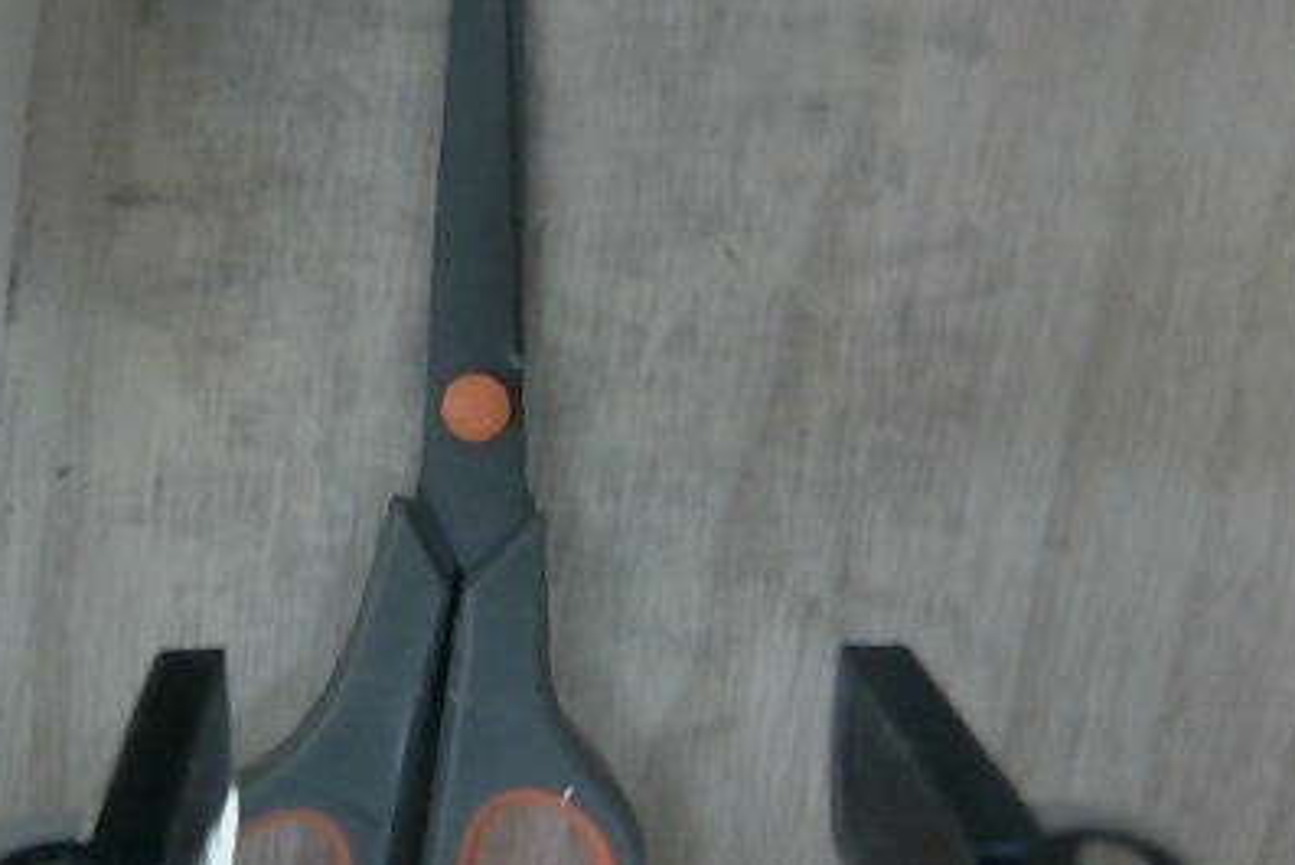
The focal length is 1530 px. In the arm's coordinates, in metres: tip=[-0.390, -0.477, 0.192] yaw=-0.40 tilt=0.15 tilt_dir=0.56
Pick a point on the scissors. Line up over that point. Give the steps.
Scissors: at (435, 736)
Where the gripper would land: (482, 569)
Gap right in the picture ≈ -0.007 m
Gap up in the picture ≈ -0.025 m
Picture right, in the arm's axes = (cos(yaw), sin(yaw)) = (cos(-0.40), sin(-0.40)) = (0.921, -0.389)
Picture up, in the arm's axes = (-sin(yaw), cos(yaw)) = (0.389, 0.921)
Move = gap right · picture right + gap up · picture up = -0.007 · (0.921, -0.389) + (-0.025) · (0.389, 0.921) = (-0.016, -0.020) m
Target = tip + move = (-0.390, -0.477) + (-0.016, -0.020) = (-0.406, -0.497) m
Length of the move = √((-0.016)² + (-0.020)²) = 0.026 m
Lined up before moving (within 0.02 m)? 0.026 ≥ 0.02, so no
